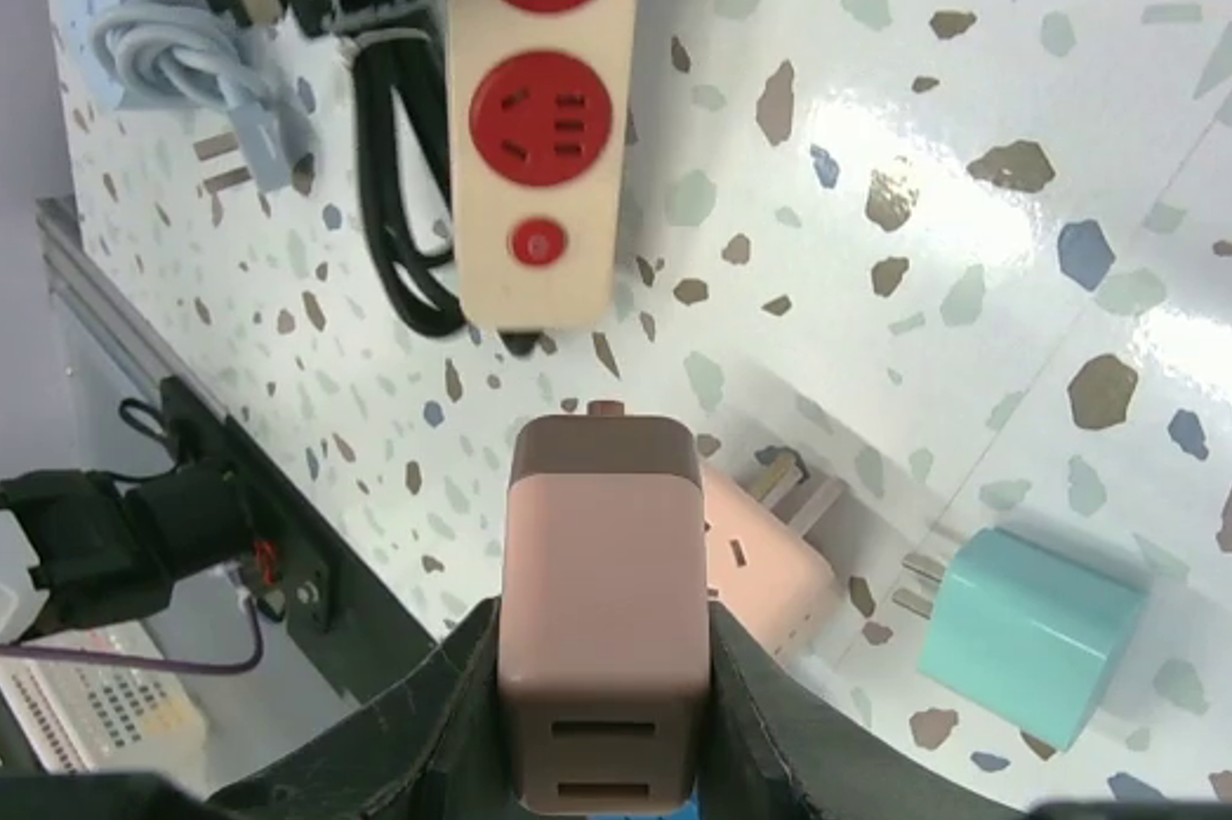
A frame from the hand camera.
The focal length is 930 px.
1. In this wrist-camera shot, is the red outlet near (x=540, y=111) to the right or the left of the small teal block near (x=1032, y=630)?
A) left
B) right
A
2. Is the red outlet narrow enough to fit between the fingers when they open to 2.1 cm?
A) Yes
B) No
B
3. The small teal block near (x=1032, y=630) won't move. To reach it, does the red outlet go up or down in the image?
A) up
B) down
B
